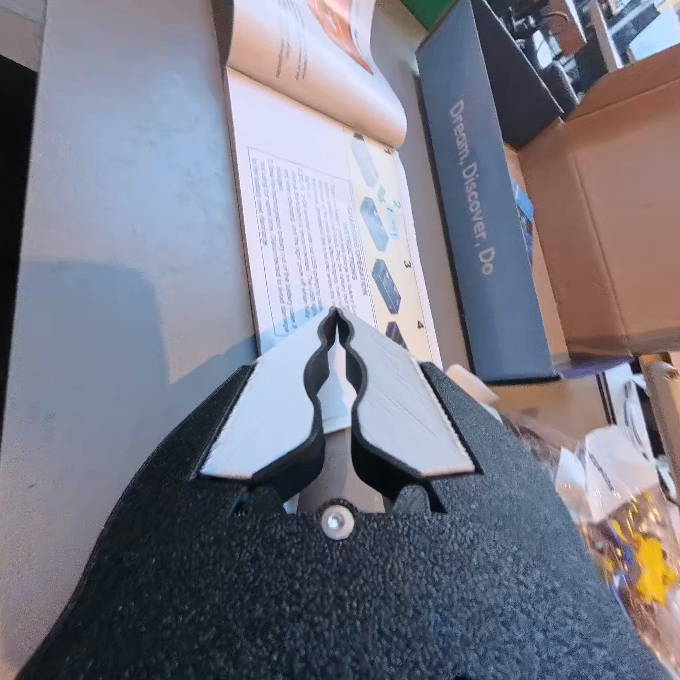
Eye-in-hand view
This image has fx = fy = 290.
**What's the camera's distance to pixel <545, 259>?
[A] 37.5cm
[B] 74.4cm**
[A]

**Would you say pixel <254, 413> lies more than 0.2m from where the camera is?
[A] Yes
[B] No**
[B]

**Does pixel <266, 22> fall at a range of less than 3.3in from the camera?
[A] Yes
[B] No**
[B]

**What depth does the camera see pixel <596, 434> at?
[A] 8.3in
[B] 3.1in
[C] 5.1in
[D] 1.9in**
[A]

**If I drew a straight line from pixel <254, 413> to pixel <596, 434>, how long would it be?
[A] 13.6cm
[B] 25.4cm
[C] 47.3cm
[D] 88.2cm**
[B]

